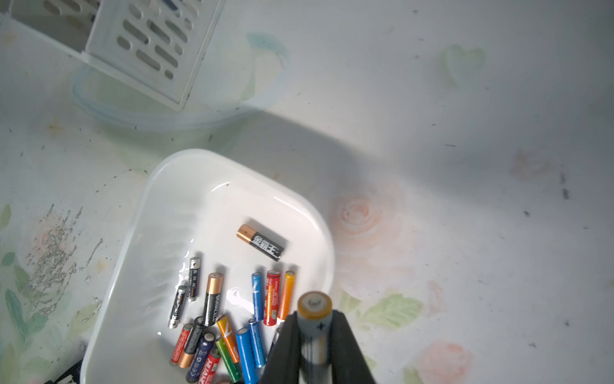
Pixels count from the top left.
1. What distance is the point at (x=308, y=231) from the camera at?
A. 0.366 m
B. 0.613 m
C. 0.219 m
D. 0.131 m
C
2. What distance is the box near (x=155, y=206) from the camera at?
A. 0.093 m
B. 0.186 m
B
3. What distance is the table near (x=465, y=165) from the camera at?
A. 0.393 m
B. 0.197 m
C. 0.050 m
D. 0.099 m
B
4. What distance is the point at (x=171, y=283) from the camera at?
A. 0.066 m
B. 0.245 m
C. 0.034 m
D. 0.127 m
B
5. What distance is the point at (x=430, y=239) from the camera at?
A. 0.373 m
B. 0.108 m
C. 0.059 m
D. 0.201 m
D
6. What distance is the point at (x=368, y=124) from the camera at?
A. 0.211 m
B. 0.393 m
A
